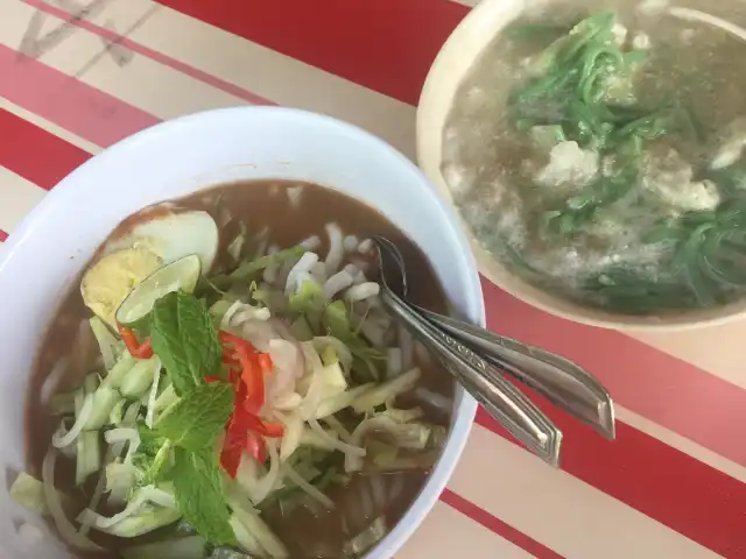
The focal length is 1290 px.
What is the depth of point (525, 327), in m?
0.599
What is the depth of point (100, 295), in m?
0.585
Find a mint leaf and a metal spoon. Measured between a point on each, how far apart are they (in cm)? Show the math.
Mint leaf: pixel (184, 340), depth ≈ 49.5 cm
Metal spoon: pixel (520, 358), depth ≈ 48.1 cm
Offset in the image plane ≈ 12.7 cm
Depth offset = 49.5 - 48.1 = 1.4 cm
Distance = √(offset in the image plane² + depth offset²) = √(12.7² + 1.4²) = 12.8 cm
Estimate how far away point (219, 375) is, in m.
0.506
